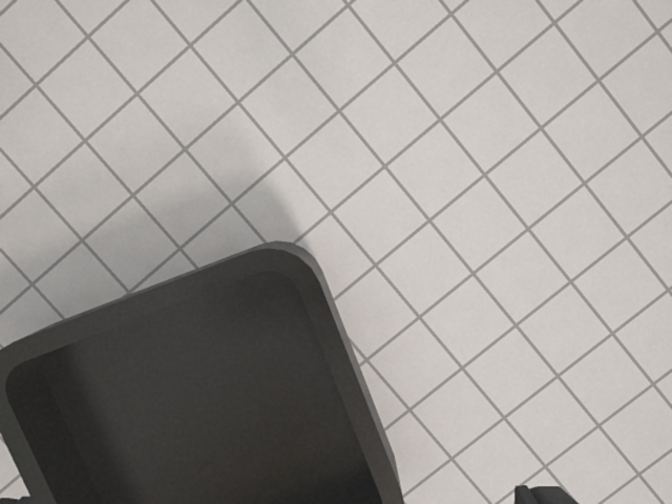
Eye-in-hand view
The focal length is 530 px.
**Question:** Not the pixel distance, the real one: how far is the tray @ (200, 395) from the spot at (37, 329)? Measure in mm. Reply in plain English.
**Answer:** The tray @ (200, 395) and the spot at (37, 329) are 61 millimeters apart.

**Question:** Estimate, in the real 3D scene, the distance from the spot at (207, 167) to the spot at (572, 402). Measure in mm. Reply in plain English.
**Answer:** The actual distance between the spot at (207, 167) and the spot at (572, 402) is close to 150 millimeters.

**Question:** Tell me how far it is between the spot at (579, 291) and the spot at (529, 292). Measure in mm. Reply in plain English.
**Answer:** The vector from the spot at (579, 291) to the spot at (529, 292) has a length of 17 millimeters.

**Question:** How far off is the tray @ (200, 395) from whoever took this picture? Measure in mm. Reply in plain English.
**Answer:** The depth of the tray @ (200, 395) is 182 millimeters.

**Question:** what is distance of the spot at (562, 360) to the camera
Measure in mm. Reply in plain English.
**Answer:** The spot at (562, 360) is at a depth of 183 millimeters.

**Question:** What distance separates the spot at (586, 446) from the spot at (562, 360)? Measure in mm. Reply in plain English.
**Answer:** The direct distance between the spot at (586, 446) and the spot at (562, 360) works out to 33 millimeters.

